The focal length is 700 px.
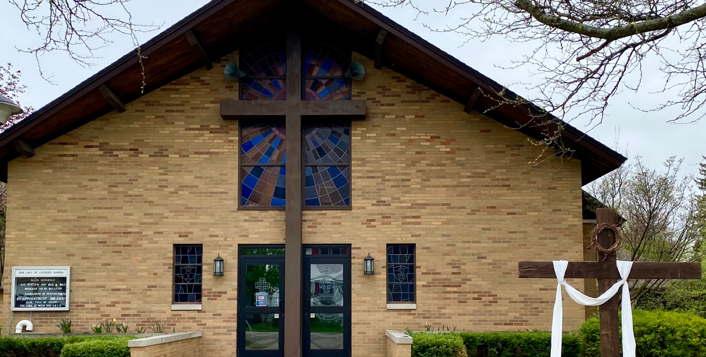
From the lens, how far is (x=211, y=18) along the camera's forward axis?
13.8 metres

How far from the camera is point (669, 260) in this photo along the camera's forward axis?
62.7 feet

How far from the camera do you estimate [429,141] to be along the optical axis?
15299 millimetres

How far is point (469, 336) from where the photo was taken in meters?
13.4

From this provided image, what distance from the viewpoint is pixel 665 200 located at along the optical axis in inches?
694

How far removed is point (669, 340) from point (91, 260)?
11161 millimetres

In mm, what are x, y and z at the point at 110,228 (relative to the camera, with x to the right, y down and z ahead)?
(-5181, 1075, 14846)

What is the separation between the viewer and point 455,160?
50.0 ft

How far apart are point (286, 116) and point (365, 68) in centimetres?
208

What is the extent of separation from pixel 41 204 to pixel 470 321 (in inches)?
372

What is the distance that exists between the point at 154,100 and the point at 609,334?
439 inches

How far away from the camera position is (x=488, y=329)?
14.7 meters

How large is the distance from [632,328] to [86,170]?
11528mm

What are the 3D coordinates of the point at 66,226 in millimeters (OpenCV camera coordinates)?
(-6119, 1033, 14812)

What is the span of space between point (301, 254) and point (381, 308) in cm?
203

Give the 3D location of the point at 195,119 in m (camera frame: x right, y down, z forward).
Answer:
(-3.44, -1.28, 15.24)

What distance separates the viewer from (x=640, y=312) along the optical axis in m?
12.4

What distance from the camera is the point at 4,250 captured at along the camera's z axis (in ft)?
62.1
